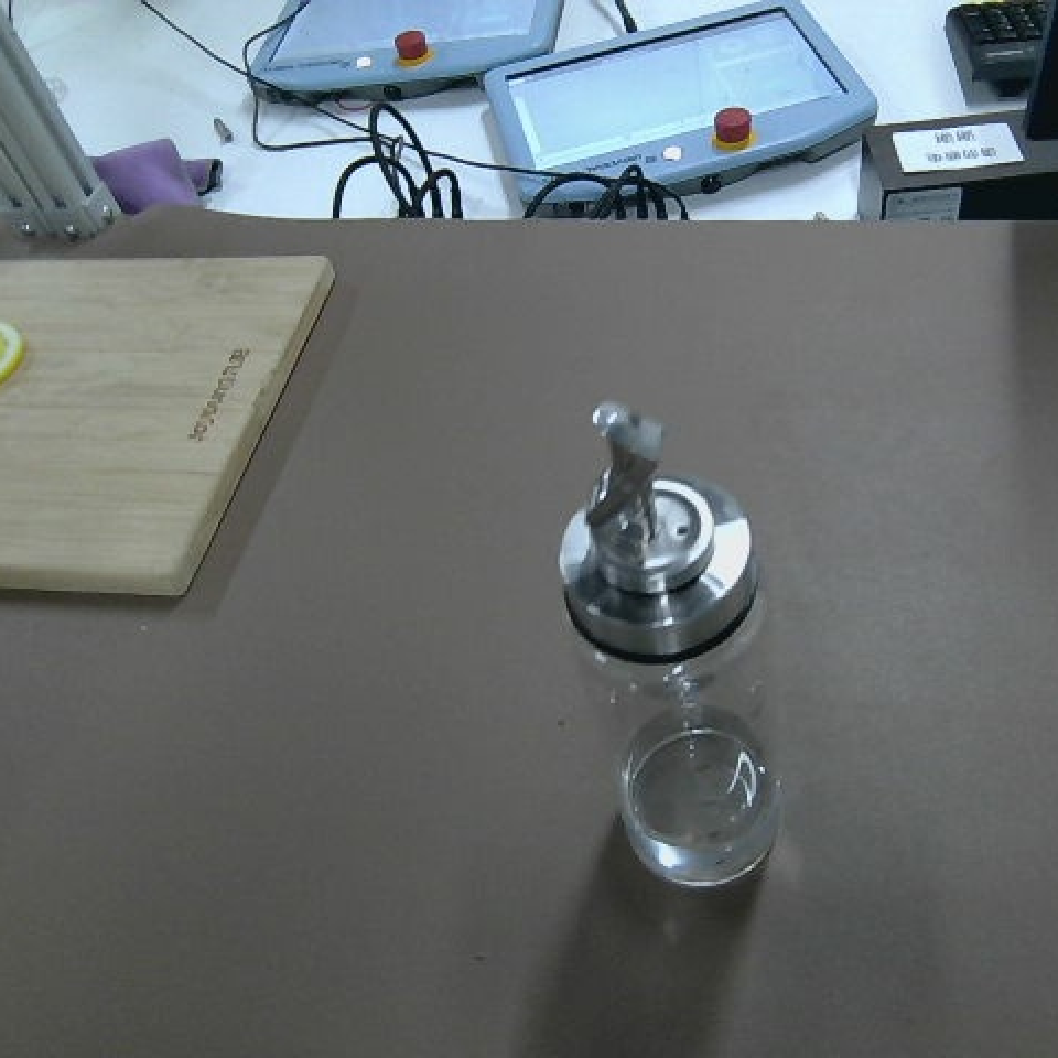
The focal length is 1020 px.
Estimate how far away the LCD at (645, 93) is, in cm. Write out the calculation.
Physical span ≈ 26.1 cm
Edges: (521, 125), (814, 51)
Span in the image = √((814 − 521)² + (125 − 51)²) = 302 px
Depth = focal length × physical span / span in the image = 1020 × 26.1 / 302 = 88.2 cm
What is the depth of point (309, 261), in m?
0.616
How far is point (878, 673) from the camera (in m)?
0.420
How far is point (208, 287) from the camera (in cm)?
61.2
